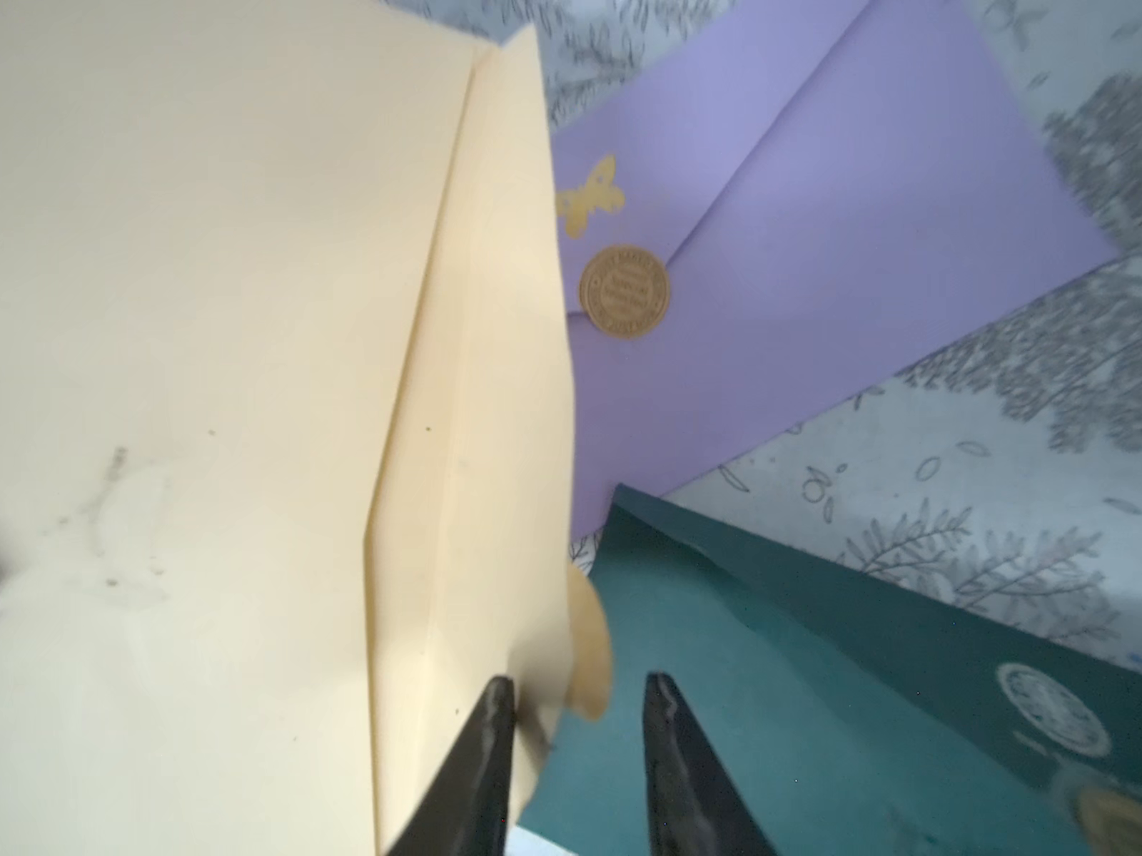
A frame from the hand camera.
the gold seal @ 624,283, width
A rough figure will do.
3 centimeters

